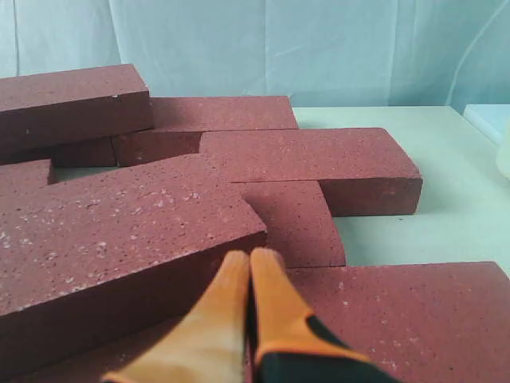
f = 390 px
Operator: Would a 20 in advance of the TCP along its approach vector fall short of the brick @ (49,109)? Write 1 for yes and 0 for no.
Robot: 0
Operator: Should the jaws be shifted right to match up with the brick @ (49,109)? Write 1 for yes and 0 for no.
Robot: 0
